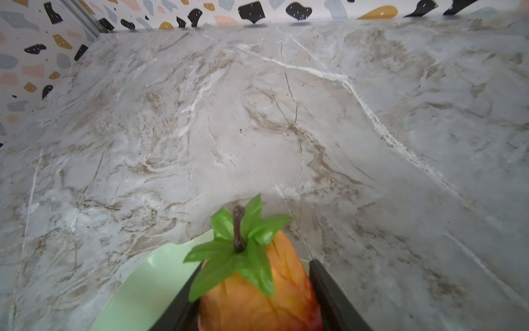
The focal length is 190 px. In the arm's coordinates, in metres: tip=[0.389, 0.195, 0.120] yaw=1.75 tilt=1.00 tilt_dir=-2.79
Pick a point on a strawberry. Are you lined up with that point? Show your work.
Strawberry: at (258, 298)
Spot straight below the gripper: (258, 269)
Gap right in the picture ≈ 0.007 m
Gap up in the picture ≈ -0.009 m
Picture right, in the arm's axes = (cos(yaw), sin(yaw)) = (cos(1.75), sin(1.75)) = (-0.178, 0.984)
Picture up, in the arm's axes = (-sin(yaw), cos(yaw)) = (-0.984, -0.178)
Move = gap right · picture right + gap up · picture up = 0.007 · (-0.178, 0.984) + (-0.009) · (-0.984, -0.178) = (0.008, 0.008) m
Goal = tip + move = (0.389, 0.195) + (0.008, 0.008) = (0.397, 0.203) m
Length of the move = √(0.008² + 0.008²) = 0.011 m
Lined up (within 0.02 m)? 0.011 < 0.02, so yes
